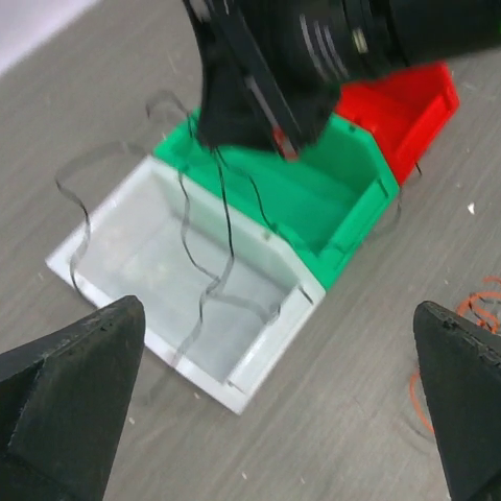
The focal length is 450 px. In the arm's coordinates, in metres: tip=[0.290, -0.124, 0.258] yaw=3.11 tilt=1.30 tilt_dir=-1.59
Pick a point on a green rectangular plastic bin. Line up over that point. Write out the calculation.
Green rectangular plastic bin: at (326, 193)
Spot straight below the gripper: (294, 397)
Offset right in the picture ≈ 0.034 m
Offset up in the picture ≈ 0.191 m
Picture right, in the arm's axes = (cos(yaw), sin(yaw)) = (cos(3.11), sin(3.11)) = (-1.000, 0.032)
Picture up, in the arm's axes = (-sin(yaw), cos(yaw)) = (-0.032, -1.000)
Move = offset right × picture right + offset up × picture up = 0.034 × (-1.000, 0.032) + 0.191 × (-0.032, -1.000) = (-0.040, -0.190) m
Goal = tip + move = (0.290, -0.124) + (-0.040, -0.190) = (0.250, -0.314) m
Length of the move = √((-0.040)² + (-0.190)²) = 0.194 m
Already lined up (within 0.02 m)? 0.194 ≥ 0.02, so no
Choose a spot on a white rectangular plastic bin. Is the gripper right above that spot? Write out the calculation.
White rectangular plastic bin: at (136, 263)
Spot straight below the gripper: (294, 397)
Offset right in the picture ≈ -0.145 m
Offset up in the picture ≈ 0.119 m
Picture right, in the arm's axes = (cos(yaw), sin(yaw)) = (cos(3.11), sin(3.11)) = (-1.000, 0.032)
Picture up, in the arm's axes = (-sin(yaw), cos(yaw)) = (-0.032, -1.000)
Move = offset right × picture right + offset up × picture up = -0.145 × (-1.000, 0.032) + 0.119 × (-0.032, -1.000) = (0.141, -0.124) m
Goal = tip + move = (0.290, -0.124) + (0.141, -0.124) = (0.431, -0.248) m
Length of the move = √(0.141² + (-0.124)²) = 0.188 m
Lined up (within 0.02 m)? 0.188 ≥ 0.02, so no
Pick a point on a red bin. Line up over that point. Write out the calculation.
Red bin: at (400, 106)
Spot straight below the gripper: (294, 397)
Offset right in the picture ≈ 0.119 m
Offset up in the picture ≈ 0.297 m
Picture right, in the arm's axes = (cos(yaw), sin(yaw)) = (cos(3.11), sin(3.11)) = (-1.000, 0.032)
Picture up, in the arm's axes = (-sin(yaw), cos(yaw)) = (-0.032, -1.000)
Move = offset right × picture right + offset up × picture up = 0.119 × (-1.000, 0.032) + 0.297 × (-0.032, -1.000) = (-0.129, -0.293) m
Goal = tip + move = (0.290, -0.124) + (-0.129, -0.293) = (0.161, -0.417) m
Length of the move = √((-0.129)² + (-0.293)²) = 0.320 m
Already lined up (within 0.02 m)? 0.320 ≥ 0.02, so no
